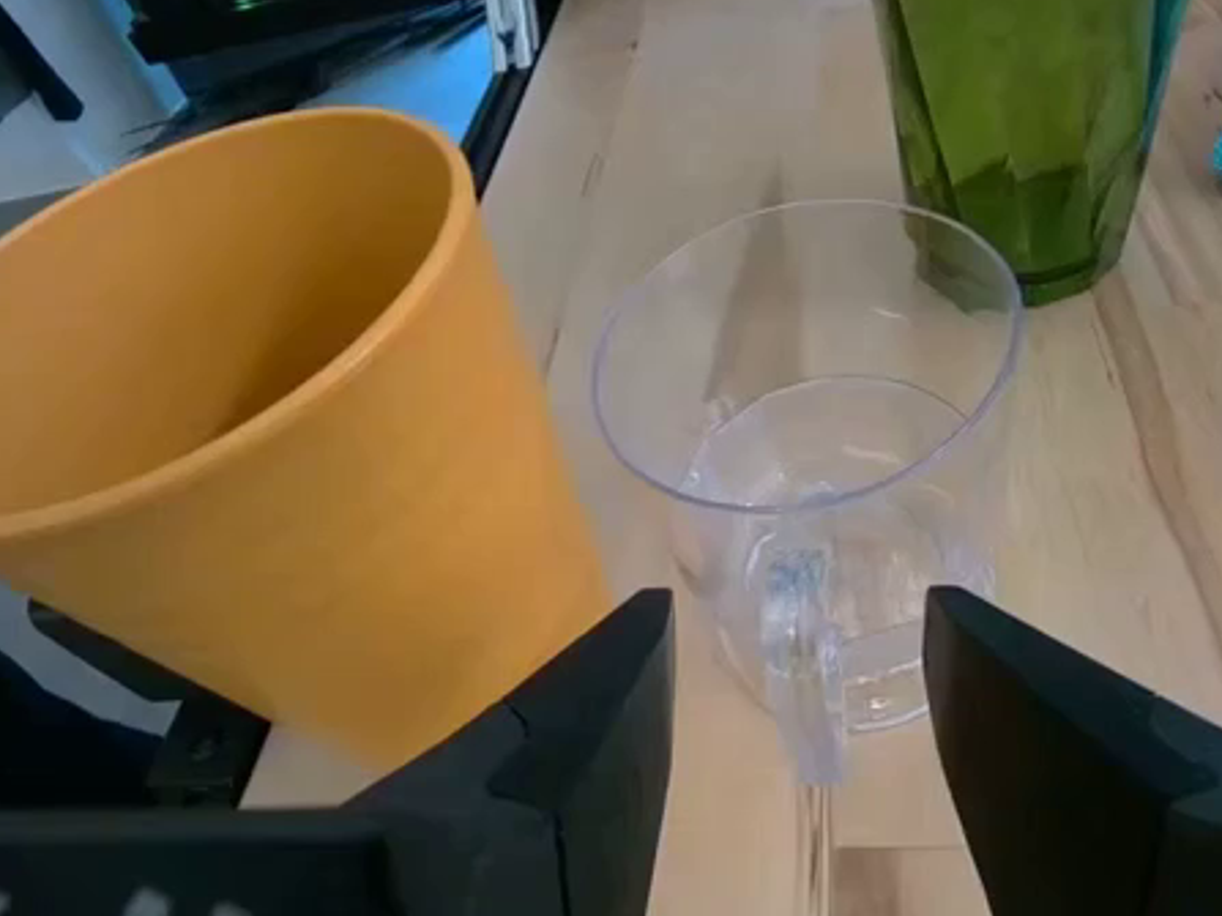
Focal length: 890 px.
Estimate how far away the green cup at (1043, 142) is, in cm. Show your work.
Real size ≈ 6.4 cm
Opposite edges: (898, 142), (1146, 142)
Apparent size = 1146 − 898 = 248 px
Distance from the camera = focal length × real size / apparent size = 890 × 6.4 / 248 = 23.0 cm
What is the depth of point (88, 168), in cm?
245.6
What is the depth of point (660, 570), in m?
0.229
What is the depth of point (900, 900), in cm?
16.8
